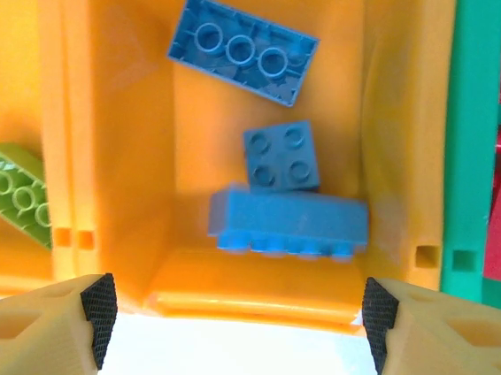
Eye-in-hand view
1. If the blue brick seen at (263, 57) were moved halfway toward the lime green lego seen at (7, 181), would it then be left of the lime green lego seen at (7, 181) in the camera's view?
No.
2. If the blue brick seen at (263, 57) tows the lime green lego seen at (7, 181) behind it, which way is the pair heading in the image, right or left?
Right.
